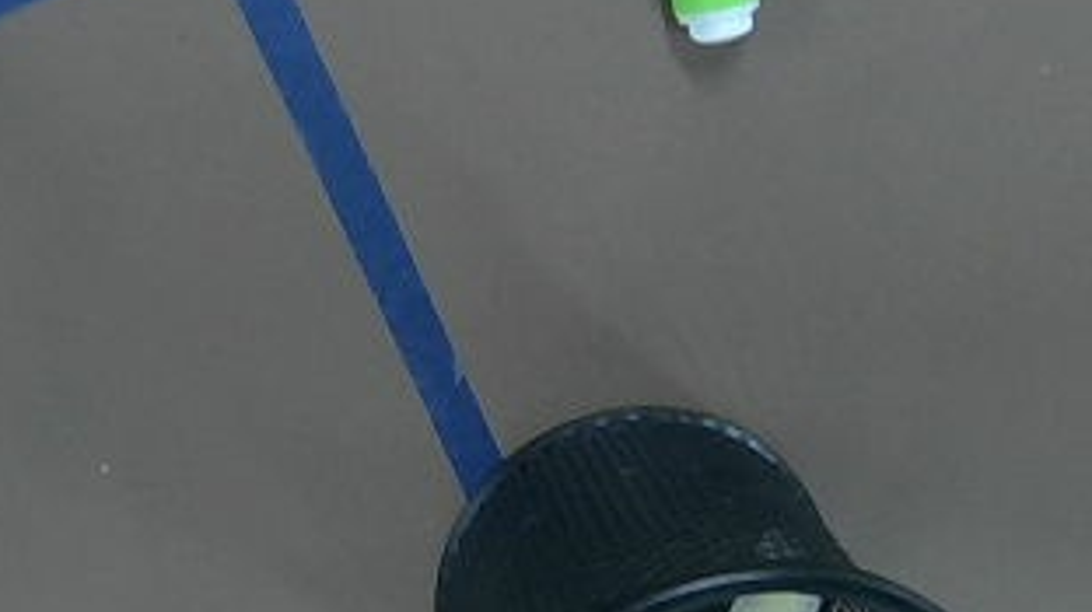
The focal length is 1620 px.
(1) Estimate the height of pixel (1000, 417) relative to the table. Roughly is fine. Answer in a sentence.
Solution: Its height is 0 centimetres.
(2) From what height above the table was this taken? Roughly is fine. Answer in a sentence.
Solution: The camera is at 31 centimetres.
